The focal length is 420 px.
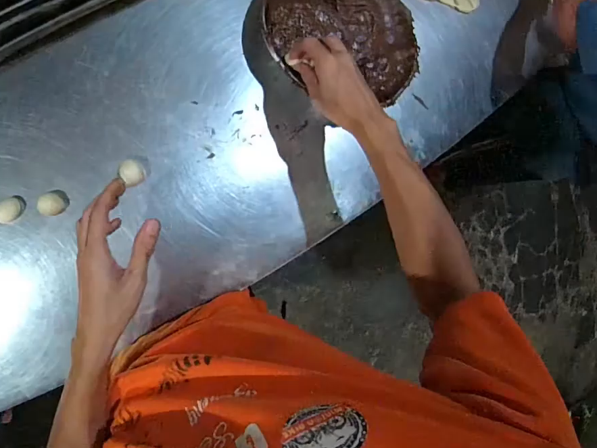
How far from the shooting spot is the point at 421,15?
25.90 inches

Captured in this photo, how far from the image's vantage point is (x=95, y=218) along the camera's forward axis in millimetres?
362

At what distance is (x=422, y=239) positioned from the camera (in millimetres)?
444

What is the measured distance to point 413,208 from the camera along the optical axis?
44.6cm

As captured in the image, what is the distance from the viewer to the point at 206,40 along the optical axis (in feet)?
1.78

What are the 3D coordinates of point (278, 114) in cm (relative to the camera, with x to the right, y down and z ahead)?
(-2.4, -15.2, 57.2)

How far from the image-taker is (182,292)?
1.776ft

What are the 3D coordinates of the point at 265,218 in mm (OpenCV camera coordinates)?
(-46, -7, 573)

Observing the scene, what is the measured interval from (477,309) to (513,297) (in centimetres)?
179.2

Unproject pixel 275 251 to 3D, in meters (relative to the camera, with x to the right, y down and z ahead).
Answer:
(-0.031, 0.037, 0.580)

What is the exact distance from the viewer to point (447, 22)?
676 mm

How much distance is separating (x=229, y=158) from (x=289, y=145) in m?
0.09

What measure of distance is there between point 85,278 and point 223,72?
0.35 metres

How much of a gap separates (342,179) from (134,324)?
0.36m

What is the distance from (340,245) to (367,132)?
3.241 feet

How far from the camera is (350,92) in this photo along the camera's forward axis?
469 millimetres

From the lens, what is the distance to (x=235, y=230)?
56.0 cm
